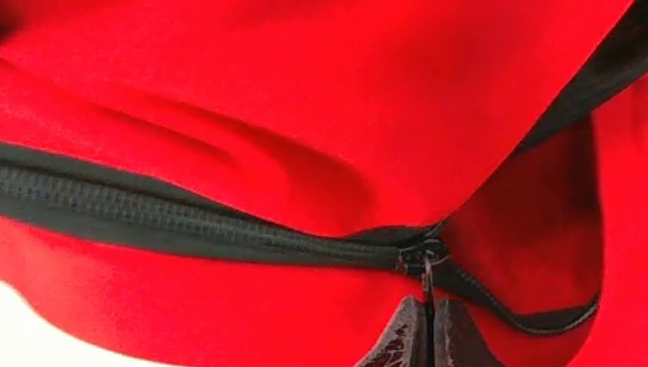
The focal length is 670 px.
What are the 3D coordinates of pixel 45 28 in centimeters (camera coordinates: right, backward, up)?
(-4.6, -12.6, 2.6)

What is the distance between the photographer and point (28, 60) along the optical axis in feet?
0.417

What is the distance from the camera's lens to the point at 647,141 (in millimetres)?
192

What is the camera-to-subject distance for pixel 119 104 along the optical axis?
0.129 m

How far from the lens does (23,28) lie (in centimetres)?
12.8

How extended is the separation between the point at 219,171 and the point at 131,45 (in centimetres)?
2.8

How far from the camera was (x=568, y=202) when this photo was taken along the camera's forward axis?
0.674 ft

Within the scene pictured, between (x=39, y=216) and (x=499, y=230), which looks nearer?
(x=39, y=216)

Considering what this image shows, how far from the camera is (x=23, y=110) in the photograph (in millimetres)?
131

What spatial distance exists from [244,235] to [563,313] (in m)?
0.110

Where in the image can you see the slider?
(425,252)

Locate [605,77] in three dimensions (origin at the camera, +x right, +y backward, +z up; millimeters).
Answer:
(68, -153, 26)

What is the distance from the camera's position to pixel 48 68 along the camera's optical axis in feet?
0.416

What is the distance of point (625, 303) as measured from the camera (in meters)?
0.220

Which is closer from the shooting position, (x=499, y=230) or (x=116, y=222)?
(x=116, y=222)

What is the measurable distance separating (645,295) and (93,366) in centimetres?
20.1
